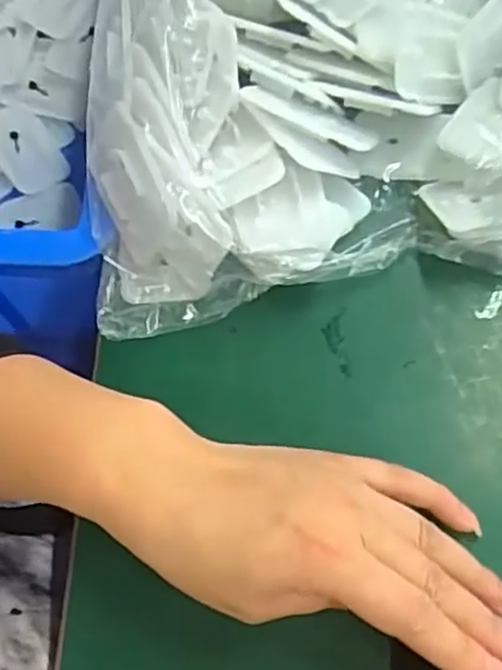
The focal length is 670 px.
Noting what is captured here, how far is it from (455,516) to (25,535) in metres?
0.25

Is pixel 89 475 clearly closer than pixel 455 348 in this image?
Yes

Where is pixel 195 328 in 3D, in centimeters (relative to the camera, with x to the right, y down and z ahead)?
(-2.5, -0.2, 32.5)

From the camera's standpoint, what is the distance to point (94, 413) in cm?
26.5

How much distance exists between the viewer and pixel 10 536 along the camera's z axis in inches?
14.96

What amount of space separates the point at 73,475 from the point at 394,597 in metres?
0.12

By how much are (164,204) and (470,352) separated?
15.6 centimetres

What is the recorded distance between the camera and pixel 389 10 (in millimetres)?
340

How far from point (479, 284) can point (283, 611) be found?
178mm

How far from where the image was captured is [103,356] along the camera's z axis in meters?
0.32

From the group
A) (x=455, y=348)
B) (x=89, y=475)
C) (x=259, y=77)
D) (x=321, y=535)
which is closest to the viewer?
(x=321, y=535)

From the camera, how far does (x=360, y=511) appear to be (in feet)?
0.78

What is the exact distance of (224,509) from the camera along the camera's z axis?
0.766ft

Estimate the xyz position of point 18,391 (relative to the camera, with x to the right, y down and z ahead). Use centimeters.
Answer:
(-9.1, 2.4, 27.5)

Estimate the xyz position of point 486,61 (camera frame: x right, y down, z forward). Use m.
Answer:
(0.121, -0.138, 0.344)

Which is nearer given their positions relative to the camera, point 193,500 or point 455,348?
point 193,500

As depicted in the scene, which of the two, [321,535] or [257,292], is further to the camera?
[257,292]

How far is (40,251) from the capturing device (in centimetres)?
33.7

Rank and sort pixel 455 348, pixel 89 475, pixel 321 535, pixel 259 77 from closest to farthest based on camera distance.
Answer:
pixel 321 535 → pixel 89 475 → pixel 455 348 → pixel 259 77

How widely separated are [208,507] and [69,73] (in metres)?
0.41

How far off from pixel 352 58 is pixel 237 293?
0.451 feet

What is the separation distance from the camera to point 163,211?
311 millimetres

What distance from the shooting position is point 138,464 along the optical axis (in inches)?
9.85
